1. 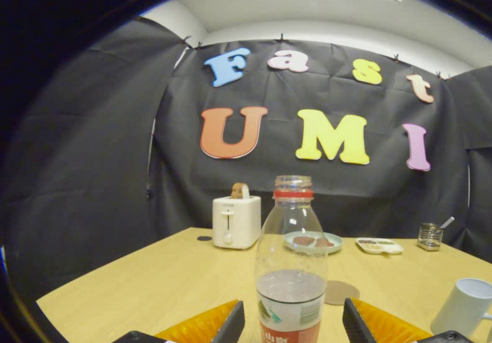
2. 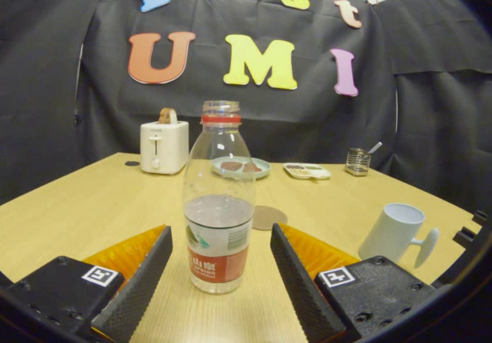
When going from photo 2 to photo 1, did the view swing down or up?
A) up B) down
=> A
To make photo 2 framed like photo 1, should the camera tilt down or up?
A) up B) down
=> A
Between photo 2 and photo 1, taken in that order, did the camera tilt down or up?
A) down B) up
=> B
